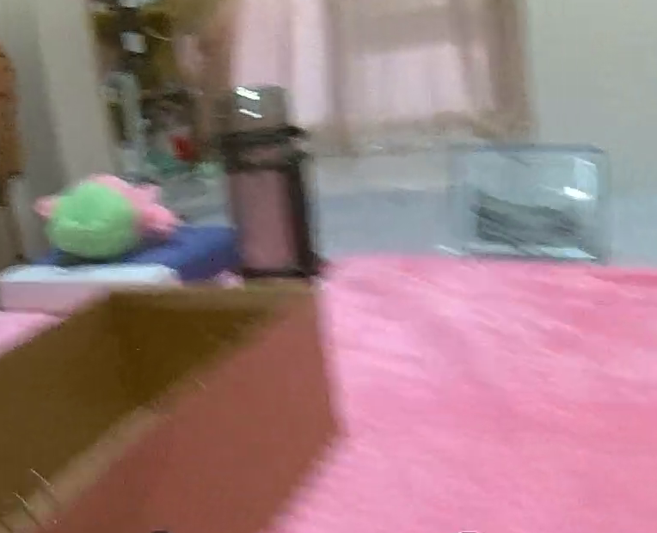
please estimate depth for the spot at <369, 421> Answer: 1.7ft
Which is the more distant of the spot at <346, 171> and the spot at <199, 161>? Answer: The spot at <199, 161>
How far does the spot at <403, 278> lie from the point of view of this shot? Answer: 2.7ft
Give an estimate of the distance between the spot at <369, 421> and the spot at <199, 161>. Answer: 6.9ft
